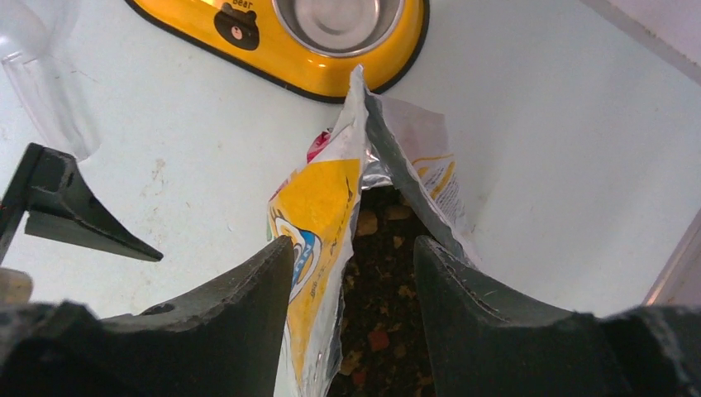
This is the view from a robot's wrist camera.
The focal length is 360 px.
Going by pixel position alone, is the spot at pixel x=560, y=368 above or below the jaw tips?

below

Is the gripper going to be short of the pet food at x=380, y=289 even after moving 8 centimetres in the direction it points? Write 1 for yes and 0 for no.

0

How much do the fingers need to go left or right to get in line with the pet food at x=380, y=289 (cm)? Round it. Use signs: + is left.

-2

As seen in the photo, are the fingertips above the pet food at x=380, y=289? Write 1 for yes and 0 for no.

1

